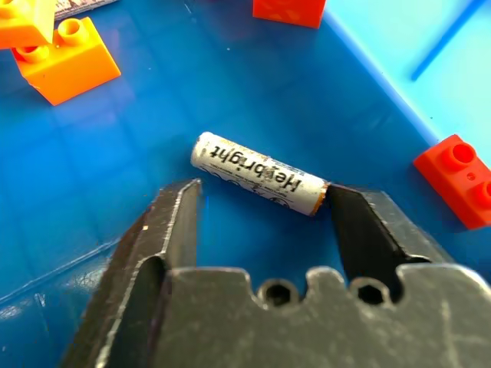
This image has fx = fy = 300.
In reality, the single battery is 0.5 inches wide.
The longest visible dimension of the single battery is 1.9 inches.
